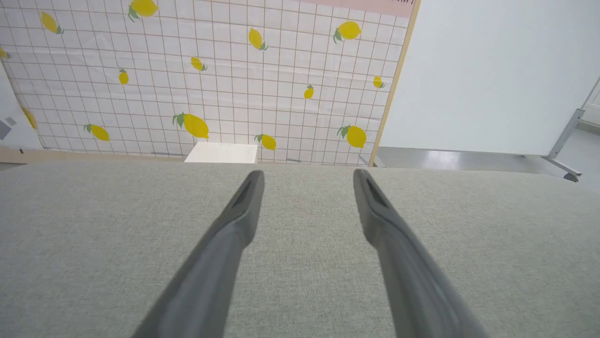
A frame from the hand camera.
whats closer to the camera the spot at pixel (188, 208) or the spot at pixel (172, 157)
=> spot at pixel (188, 208)
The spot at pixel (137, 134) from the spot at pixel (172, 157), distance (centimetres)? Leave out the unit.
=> 13.9
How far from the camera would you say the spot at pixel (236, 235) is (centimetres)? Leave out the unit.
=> 7.8
